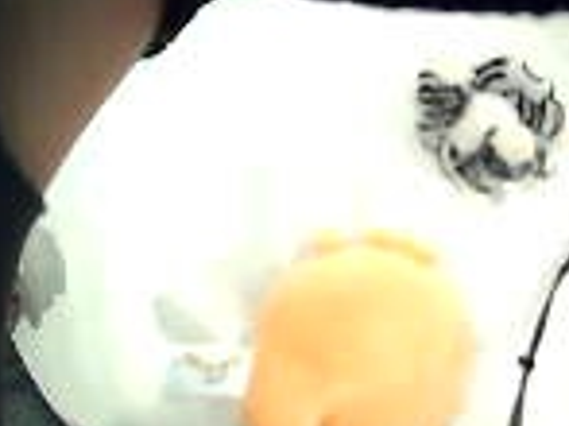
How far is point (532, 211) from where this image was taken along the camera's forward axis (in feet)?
0.790

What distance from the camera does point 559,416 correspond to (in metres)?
0.183

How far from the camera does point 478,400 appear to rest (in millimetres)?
196

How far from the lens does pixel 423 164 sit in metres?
0.227

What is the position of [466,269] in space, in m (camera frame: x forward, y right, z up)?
(0.223, 0.145, -0.044)

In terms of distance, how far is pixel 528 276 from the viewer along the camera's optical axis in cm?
22.4

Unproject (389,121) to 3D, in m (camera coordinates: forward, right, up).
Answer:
(0.234, 0.077, 0.073)

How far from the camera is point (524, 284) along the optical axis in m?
0.222

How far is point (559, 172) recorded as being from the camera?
256mm

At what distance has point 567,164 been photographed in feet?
0.852

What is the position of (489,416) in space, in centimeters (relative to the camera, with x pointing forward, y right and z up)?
(19.2, 16.6, -17.7)

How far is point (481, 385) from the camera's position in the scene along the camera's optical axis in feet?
0.656

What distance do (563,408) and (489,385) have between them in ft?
0.376
